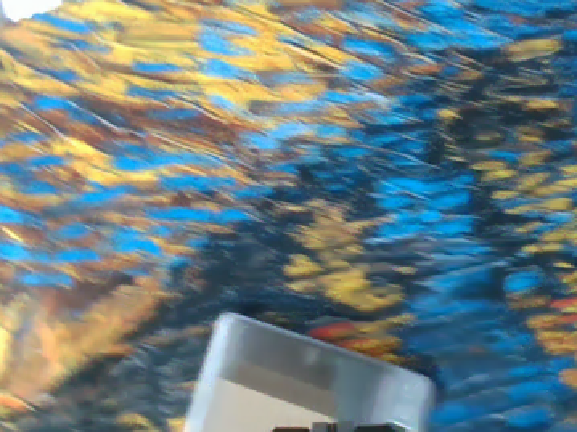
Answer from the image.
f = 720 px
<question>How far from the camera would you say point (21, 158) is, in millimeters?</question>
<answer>435</answer>
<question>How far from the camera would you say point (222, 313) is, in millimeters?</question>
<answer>427</answer>
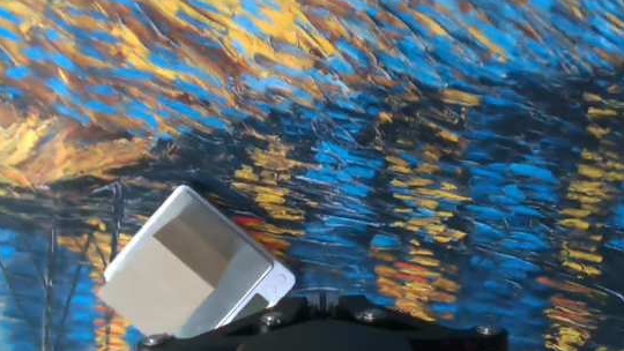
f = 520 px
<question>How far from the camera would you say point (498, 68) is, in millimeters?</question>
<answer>424</answer>
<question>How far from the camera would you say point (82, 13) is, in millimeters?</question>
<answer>423</answer>
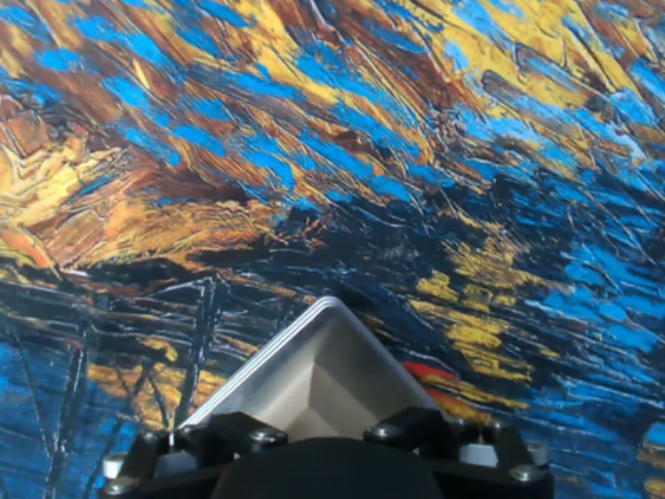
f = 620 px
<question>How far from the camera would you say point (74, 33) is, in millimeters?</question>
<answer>281</answer>
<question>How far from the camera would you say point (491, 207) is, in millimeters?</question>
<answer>289</answer>
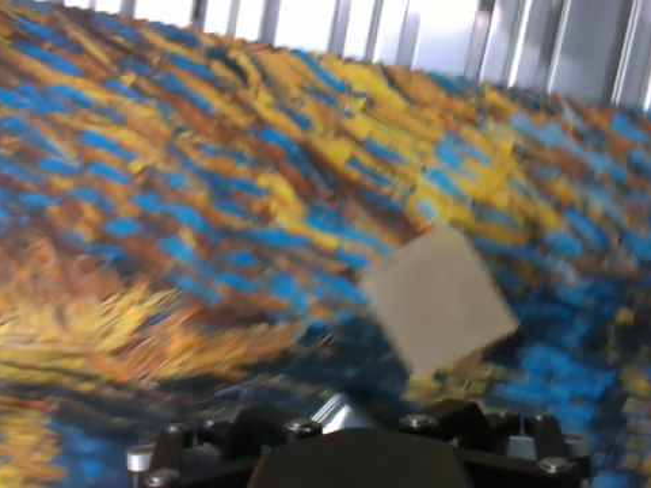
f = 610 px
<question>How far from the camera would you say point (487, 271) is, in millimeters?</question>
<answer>360</answer>
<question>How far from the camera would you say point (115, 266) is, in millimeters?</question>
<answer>373</answer>
